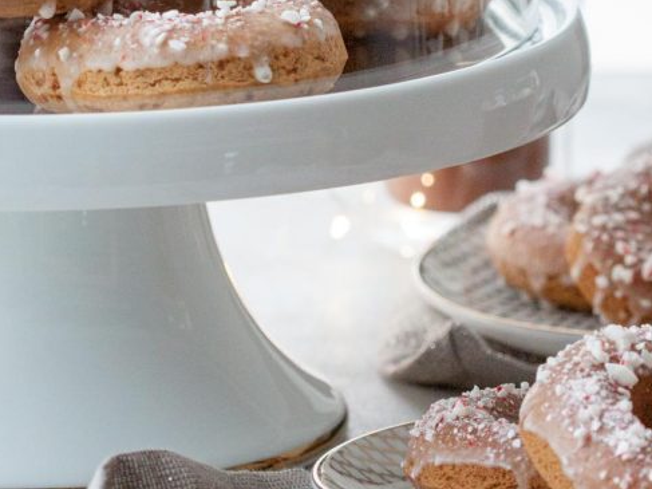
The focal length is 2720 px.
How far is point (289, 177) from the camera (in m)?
0.61
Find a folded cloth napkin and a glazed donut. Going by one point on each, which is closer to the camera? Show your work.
Folded cloth napkin: pixel (449, 354), depth: about 71.9 cm
Glazed donut: pixel (184, 56), depth: about 60.5 cm
Comparison: 60.5 < 71.9
Closer: glazed donut
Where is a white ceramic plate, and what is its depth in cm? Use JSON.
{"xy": [489, 294], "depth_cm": 77.9}
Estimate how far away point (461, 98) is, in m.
0.64
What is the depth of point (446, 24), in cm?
67.5
